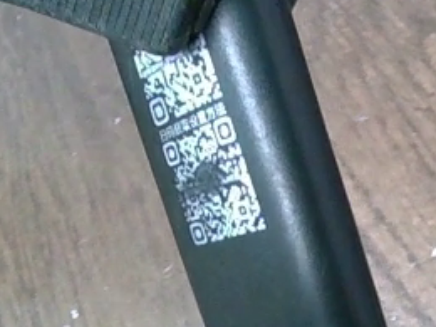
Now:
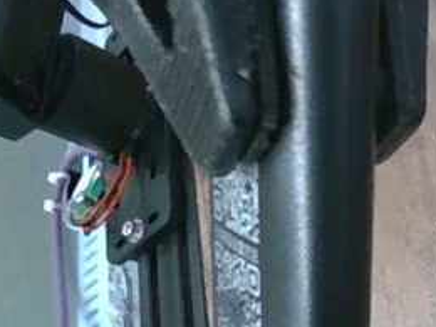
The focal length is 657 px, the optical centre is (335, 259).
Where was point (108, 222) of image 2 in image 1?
out of view
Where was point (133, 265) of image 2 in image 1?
out of view
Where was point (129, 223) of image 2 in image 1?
out of view
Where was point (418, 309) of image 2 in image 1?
out of view
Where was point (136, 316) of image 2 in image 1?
out of view
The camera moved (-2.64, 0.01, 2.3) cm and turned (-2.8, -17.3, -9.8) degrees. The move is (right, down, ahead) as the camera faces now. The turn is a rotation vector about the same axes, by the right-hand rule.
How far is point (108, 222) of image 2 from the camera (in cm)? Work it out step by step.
Match in image 1: out of view, so can't triangulate
Depth by eye ~ 42.7 cm
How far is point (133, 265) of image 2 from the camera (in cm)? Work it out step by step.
Match in image 1: out of view, so can't triangulate
Depth by eye ~ 40.8 cm
